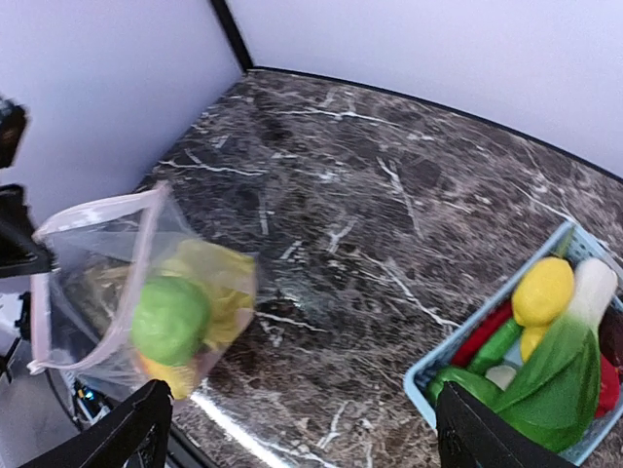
Report the point-to-point distance between the spot at pixel (501, 172) and the spot at pixel (579, 245). Answer in inches. Leave out the unit. 7.7
nearer the camera? the spot at pixel (579, 245) or the spot at pixel (406, 216) spot at pixel (579, 245)
What is the distance between the camera and the spot at pixel (89, 417) (inches)? Leave out the unit. 17.2
Compare the depth of the spot at pixel (501, 172) and the spot at pixel (541, 311). Which is farther? spot at pixel (501, 172)
